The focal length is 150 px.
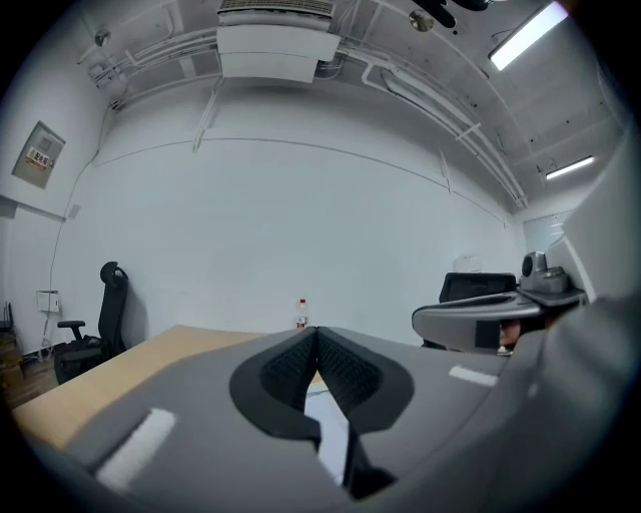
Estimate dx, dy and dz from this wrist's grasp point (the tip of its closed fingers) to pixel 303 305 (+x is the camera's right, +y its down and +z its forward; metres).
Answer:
(-0.093, 0.256, 0.778)

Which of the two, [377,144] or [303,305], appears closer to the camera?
[303,305]

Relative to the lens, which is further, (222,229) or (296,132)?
(296,132)

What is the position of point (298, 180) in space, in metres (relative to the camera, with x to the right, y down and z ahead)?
(-0.135, -0.523, 1.008)

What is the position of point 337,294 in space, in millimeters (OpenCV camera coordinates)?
(127, 267, 986)

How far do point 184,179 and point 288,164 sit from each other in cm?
77.5

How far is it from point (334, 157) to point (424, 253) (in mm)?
1155

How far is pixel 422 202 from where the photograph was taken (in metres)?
1.296

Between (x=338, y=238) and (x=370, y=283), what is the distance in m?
0.396

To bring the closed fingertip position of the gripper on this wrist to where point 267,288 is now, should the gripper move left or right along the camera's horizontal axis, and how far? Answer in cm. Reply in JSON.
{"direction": "left", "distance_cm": 31.4}

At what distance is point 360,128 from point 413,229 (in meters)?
1.130

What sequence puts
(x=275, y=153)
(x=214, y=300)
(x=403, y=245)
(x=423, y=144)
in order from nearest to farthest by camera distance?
(x=214, y=300) → (x=275, y=153) → (x=403, y=245) → (x=423, y=144)

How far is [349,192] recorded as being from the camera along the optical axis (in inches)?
43.03

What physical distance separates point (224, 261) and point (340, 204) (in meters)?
0.862

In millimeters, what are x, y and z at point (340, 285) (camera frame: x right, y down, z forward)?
(148, 208, 997)

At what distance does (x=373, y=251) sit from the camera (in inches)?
42.68

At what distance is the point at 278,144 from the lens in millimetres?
1004

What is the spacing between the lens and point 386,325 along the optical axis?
1043 millimetres

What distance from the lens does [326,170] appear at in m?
1.070

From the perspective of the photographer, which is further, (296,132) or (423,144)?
(423,144)

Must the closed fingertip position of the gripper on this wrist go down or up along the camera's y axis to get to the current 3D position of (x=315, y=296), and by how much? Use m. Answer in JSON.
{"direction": "down", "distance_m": 0.217}

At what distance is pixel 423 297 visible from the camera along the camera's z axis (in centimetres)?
116.2

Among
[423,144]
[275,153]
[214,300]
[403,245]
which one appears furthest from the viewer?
[423,144]

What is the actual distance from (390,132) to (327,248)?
1.576 m

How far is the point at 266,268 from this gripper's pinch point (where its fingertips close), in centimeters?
85.3

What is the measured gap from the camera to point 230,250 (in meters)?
0.854

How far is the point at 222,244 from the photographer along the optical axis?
2.773 ft
